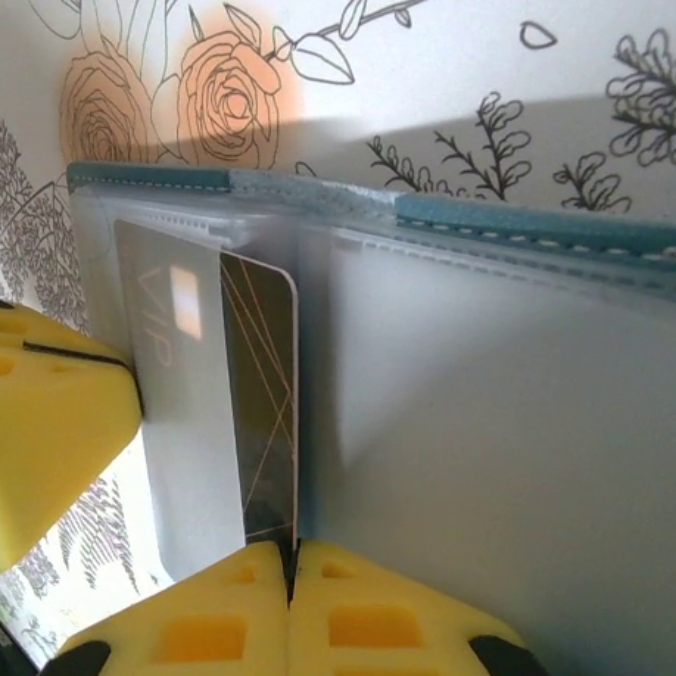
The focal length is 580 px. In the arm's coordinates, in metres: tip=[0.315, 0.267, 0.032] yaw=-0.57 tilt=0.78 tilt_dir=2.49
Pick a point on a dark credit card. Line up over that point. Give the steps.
Dark credit card: at (262, 383)
Spot straight below the gripper: (363, 515)
Offset right in the image ≈ -0.003 m
Offset up in the image ≈ 0.034 m
Image right, in the arm's axes = (cos(yaw), sin(yaw)) = (cos(-0.57), sin(-0.57)) = (0.842, -0.540)
Image up, in the arm's axes = (-sin(yaw), cos(yaw)) = (0.540, 0.842)
Move = offset right * image right + offset up * image up = -0.003 * (0.842, -0.540) + 0.034 * (0.540, 0.842) = (0.016, 0.030) m
New position = tip + move = (0.315, 0.267) + (0.016, 0.030) = (0.331, 0.297) m
Length of the move = sqrt(0.016^2 + 0.030^2) = 0.034 m
Lined up already (within 0.02 m)? 0.034 >= 0.02, so no
